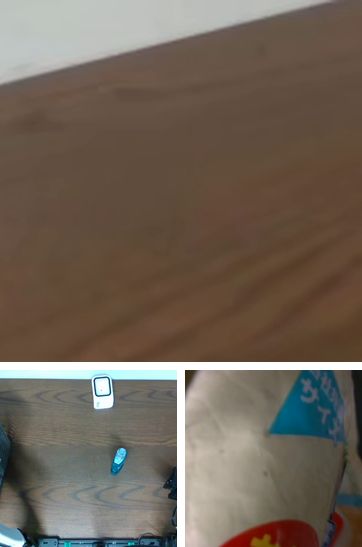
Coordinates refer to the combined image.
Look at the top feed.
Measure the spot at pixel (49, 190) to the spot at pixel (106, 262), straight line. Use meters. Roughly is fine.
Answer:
0.09 meters.
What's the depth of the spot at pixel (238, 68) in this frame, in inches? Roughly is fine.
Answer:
24 inches.
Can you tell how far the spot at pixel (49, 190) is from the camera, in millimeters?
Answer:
474 millimeters.
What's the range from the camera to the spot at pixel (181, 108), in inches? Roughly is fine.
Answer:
22 inches.
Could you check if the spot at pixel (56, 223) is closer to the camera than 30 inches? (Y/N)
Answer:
Y.
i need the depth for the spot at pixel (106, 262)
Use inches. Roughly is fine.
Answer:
16 inches.
